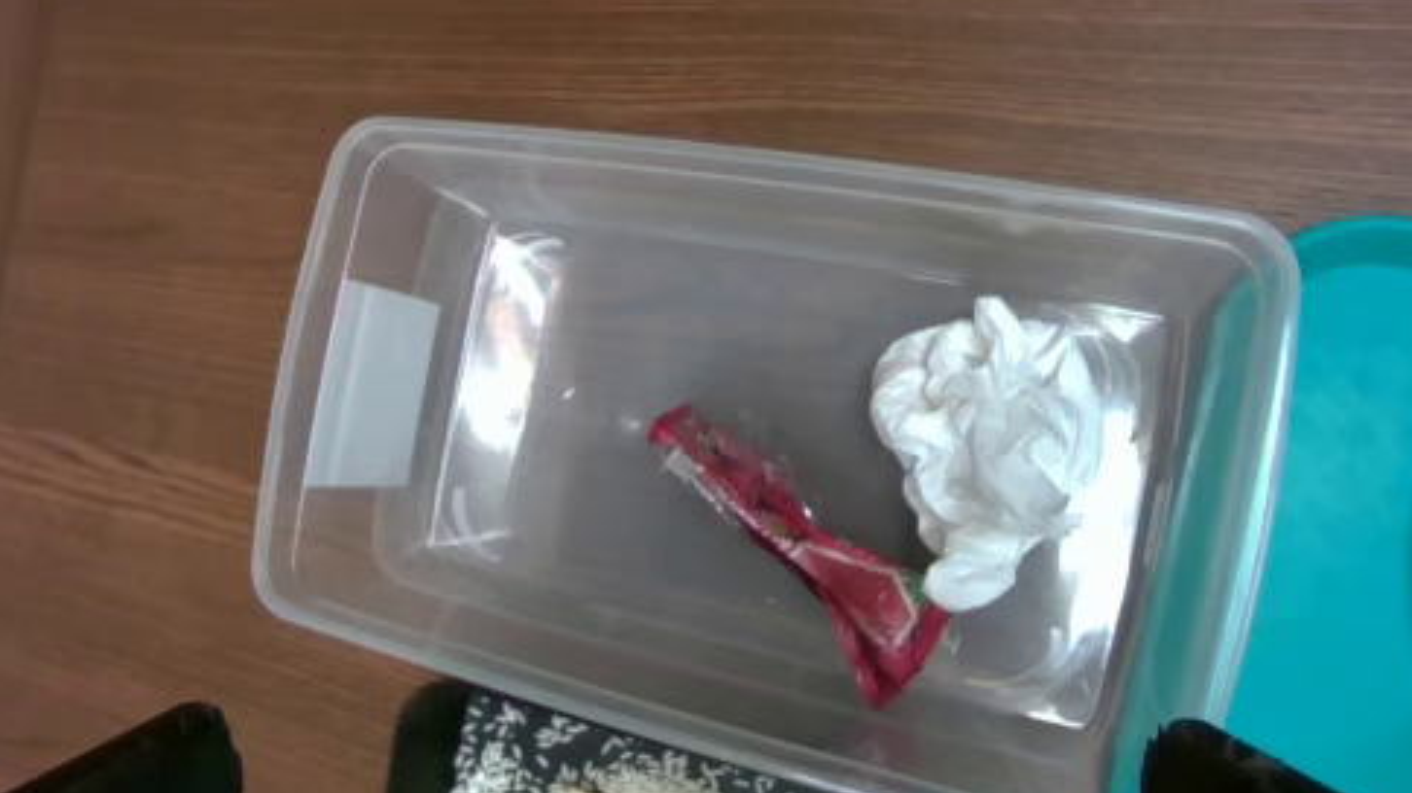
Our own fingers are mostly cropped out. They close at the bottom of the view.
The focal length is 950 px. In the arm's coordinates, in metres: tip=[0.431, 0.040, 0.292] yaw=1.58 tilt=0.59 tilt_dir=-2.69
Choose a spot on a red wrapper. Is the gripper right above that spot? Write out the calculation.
Red wrapper: at (888, 625)
Where the gripper would land: (889, 564)
Error right in the picture ≈ 0.000 m
Error up in the picture ≈ -0.023 m
Picture right, in the arm's axes = (cos(yaw), sin(yaw)) = (cos(1.58), sin(1.58)) = (-0.009, 1.000)
Picture up, in the arm's axes = (-sin(yaw), cos(yaw)) = (-1.000, -0.009)
Move = error right * picture right + error up * picture up = 0.000 * (-0.009, 1.000) + (-0.023) * (-1.000, -0.009) = (0.023, 0.000) m
New position = tip + move = (0.431, 0.040) + (0.023, 0.000) = (0.454, 0.040) m
Distance to move = sqrt(0.023^2 + 0.000^2) = 0.023 m
Lined up (within 0.02 m)? 0.023 >= 0.02, so no
